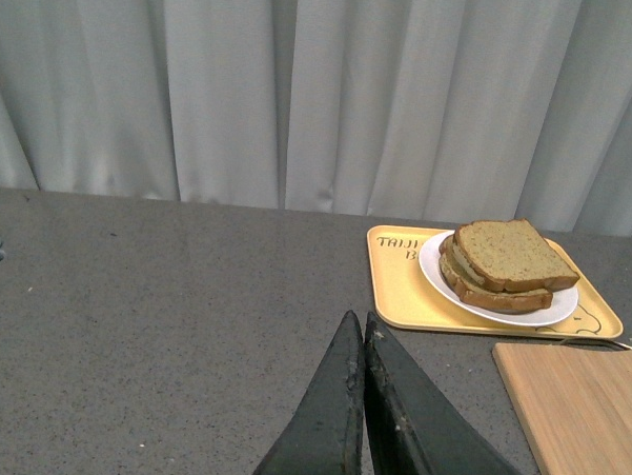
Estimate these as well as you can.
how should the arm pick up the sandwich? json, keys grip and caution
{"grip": "hold both slices together with a light, even squeeze", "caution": "bread is soft and the top slice can slide off, so move slowly and keep it level"}
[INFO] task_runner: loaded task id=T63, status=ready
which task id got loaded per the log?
T63
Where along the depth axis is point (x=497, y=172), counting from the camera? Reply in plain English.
Depth: 680 mm.
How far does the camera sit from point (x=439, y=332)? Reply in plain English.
Point (x=439, y=332) sits about 501 mm away.
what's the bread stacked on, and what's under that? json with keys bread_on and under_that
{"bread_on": "white plate", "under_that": "yellow tray"}
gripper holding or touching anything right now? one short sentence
No, the dark gripper fingers look closed with nothing held between them.
